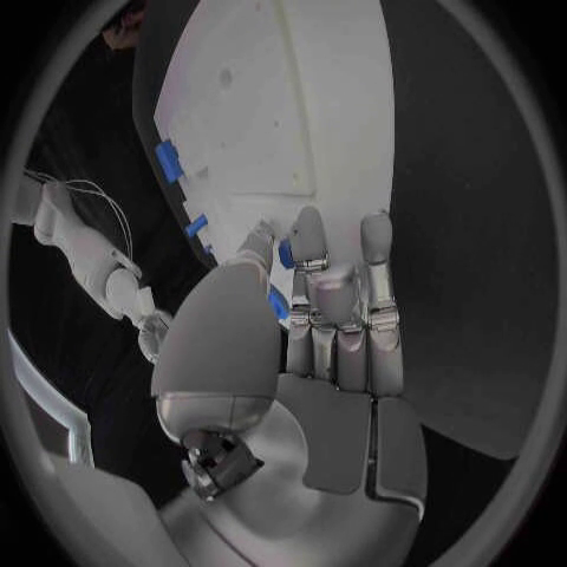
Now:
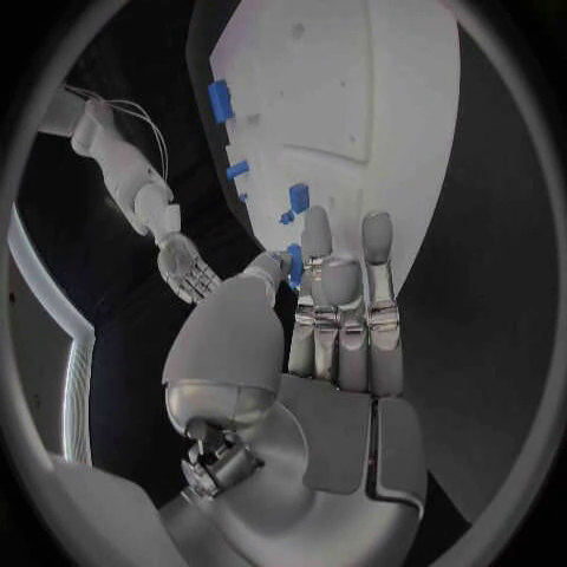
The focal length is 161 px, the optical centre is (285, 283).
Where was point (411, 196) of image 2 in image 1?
[362, 210]
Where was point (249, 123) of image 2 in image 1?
[199, 178]
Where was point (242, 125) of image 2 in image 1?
[193, 182]
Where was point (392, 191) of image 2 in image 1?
[343, 212]
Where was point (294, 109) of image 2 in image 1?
[237, 158]
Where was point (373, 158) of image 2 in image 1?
[319, 186]
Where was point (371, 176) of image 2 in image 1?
[320, 203]
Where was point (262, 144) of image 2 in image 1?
[215, 196]
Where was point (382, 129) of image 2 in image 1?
[321, 155]
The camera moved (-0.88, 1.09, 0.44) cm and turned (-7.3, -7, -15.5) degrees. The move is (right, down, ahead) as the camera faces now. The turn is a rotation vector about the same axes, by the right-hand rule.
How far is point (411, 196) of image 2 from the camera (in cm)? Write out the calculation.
Same point in image 1: (362, 210)
Lens distortion: too large to triangulate
Depth ≈ 7.6 cm
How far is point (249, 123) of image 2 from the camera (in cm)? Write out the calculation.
Same point in image 1: (199, 178)
Lens distortion: too large to triangulate
Depth ≈ 18.5 cm
